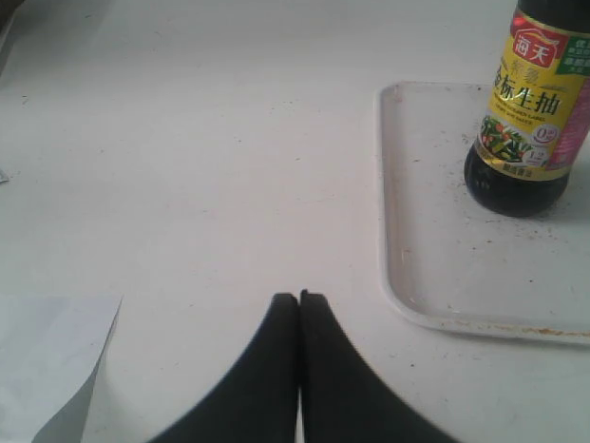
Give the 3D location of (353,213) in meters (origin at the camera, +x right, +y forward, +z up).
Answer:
(0.042, 0.329, 0.006)

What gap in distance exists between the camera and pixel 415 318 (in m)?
0.266

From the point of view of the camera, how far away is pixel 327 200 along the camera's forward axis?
0.339 m

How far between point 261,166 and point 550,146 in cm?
19.8

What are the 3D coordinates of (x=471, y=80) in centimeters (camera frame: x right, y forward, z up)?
(17.2, 45.5, 13.8)

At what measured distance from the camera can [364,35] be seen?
0.523 metres

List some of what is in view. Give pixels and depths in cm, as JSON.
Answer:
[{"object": "tray", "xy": [409, 281], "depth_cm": 28.7}, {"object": "label", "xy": [537, 101], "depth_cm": 26.0}]

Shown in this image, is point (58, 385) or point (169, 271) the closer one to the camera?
point (58, 385)

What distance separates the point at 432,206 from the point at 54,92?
0.362 m

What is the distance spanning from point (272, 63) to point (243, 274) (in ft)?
0.904

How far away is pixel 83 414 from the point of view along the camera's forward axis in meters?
0.233

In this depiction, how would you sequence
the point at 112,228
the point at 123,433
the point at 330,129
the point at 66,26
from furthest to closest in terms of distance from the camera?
the point at 66,26, the point at 330,129, the point at 112,228, the point at 123,433

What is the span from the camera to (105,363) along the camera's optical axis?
251mm

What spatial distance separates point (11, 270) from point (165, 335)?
0.114 meters

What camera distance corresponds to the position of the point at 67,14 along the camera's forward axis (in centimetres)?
56.2

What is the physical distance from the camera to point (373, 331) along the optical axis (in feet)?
0.865

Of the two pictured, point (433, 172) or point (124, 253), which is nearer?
point (124, 253)

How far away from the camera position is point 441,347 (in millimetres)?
257
